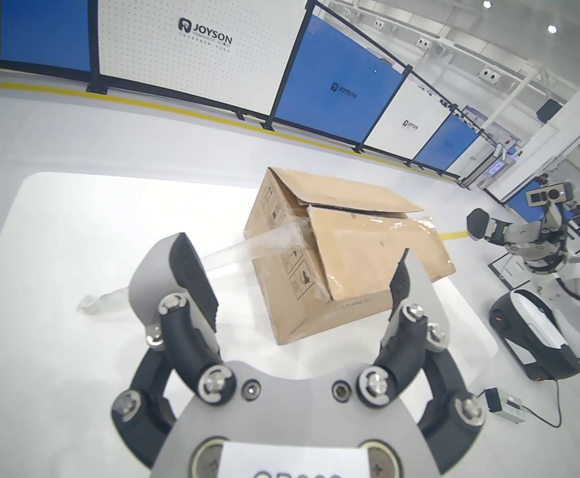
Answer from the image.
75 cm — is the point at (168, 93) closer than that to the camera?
no

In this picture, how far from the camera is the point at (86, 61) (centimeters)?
139 cm

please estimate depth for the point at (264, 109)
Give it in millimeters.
2222 mm

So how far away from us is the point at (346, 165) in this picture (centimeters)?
267 cm

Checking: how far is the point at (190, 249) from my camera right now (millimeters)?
110 mm

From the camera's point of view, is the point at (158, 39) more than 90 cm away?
yes

